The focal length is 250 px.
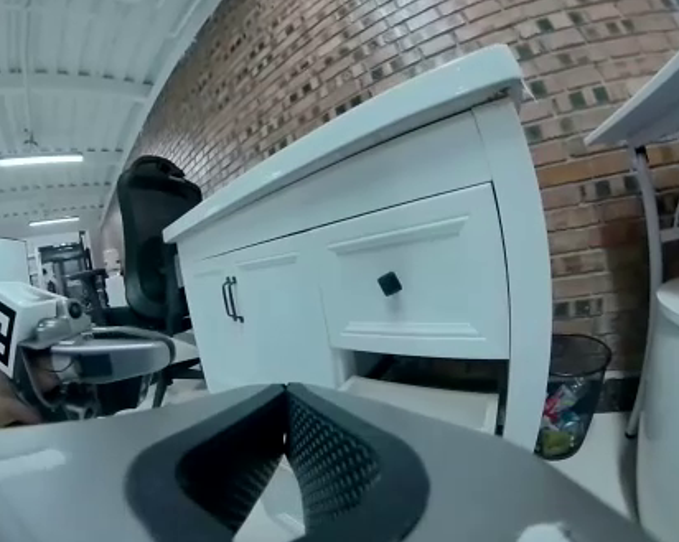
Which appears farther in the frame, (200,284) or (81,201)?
(81,201)

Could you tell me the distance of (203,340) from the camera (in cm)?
78.8

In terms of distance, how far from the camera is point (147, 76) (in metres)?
1.677

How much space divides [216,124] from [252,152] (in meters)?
0.431

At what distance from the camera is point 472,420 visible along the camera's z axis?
1.138ft

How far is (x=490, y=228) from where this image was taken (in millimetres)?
283

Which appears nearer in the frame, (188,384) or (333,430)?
(333,430)

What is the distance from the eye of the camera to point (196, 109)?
132.6cm

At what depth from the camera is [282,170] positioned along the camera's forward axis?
396 millimetres

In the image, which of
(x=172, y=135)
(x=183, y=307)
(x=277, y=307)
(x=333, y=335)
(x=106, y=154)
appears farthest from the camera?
(x=106, y=154)

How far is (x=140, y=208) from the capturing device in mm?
773

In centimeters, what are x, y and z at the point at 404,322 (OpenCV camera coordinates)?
(9.8, 7.6, 37.3)

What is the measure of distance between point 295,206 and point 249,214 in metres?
0.141

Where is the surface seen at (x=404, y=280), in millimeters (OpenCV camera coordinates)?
(93, 14, 359)

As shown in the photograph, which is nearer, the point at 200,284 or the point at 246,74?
the point at 200,284

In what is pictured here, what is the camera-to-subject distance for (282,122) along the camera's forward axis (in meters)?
0.970

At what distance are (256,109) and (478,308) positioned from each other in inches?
49.14

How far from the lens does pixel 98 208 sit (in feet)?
10.283

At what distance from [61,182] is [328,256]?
214.08 inches

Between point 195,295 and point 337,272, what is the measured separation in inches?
23.48

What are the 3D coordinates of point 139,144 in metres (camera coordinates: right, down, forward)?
(-2.317, -1.544, 2.141)

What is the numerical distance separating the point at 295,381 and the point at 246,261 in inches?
11.97

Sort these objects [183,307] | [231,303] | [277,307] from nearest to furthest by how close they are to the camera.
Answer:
[277,307], [231,303], [183,307]
